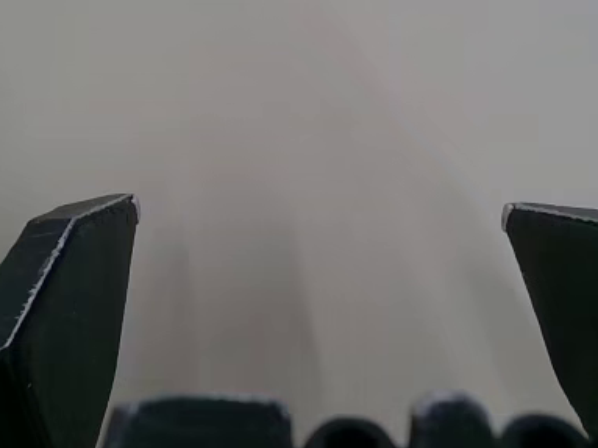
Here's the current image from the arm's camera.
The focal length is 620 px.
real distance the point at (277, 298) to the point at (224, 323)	1.3 centimetres
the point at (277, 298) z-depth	12.2 centimetres
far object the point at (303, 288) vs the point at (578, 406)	the point at (303, 288)
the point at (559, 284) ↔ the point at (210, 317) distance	5.9 centimetres
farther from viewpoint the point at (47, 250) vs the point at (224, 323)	the point at (224, 323)
